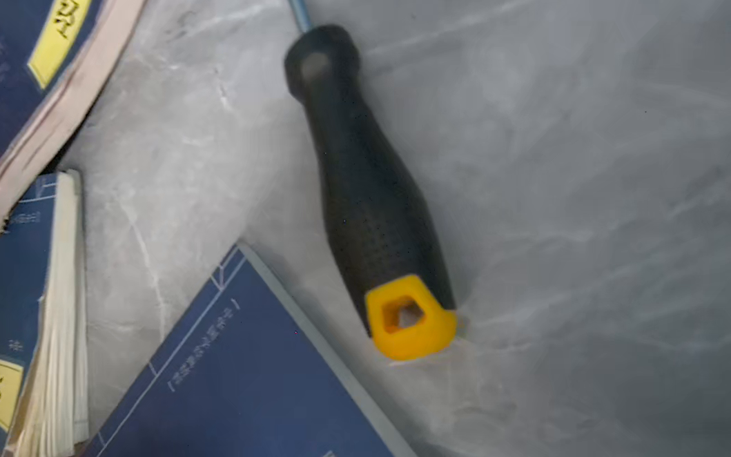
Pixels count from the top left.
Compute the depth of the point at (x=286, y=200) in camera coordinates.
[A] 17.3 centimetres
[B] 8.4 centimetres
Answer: A
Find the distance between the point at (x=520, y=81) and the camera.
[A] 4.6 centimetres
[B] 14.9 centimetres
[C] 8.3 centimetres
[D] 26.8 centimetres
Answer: B
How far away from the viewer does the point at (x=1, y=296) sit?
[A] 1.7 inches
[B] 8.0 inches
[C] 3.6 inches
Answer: B
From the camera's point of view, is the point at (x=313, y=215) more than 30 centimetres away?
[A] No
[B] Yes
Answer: A
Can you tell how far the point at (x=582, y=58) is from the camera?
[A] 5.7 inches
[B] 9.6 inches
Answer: A
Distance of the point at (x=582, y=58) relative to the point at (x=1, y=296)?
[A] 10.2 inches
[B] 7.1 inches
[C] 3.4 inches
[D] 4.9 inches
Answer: A
